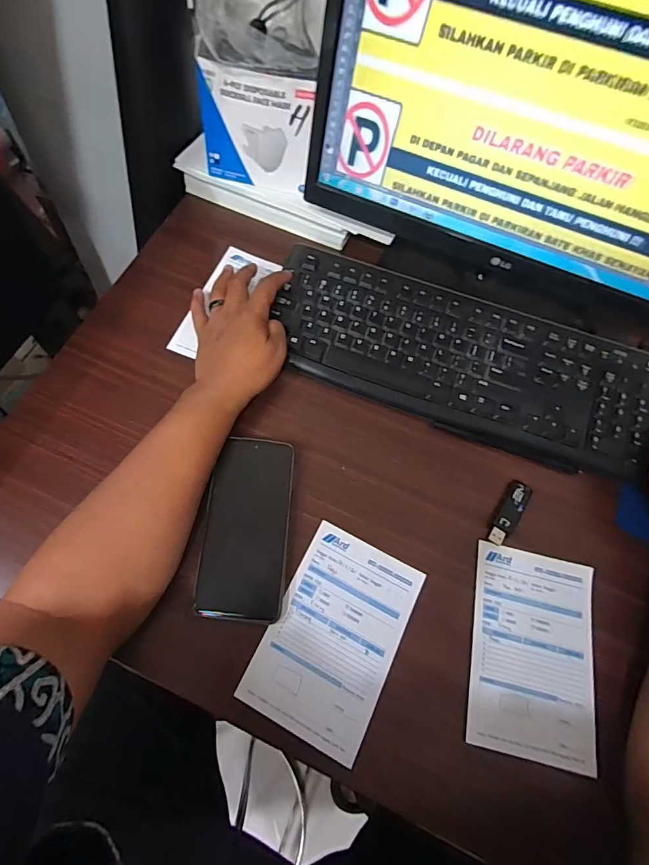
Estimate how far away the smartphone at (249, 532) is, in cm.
39.4
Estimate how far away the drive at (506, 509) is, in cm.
40.9
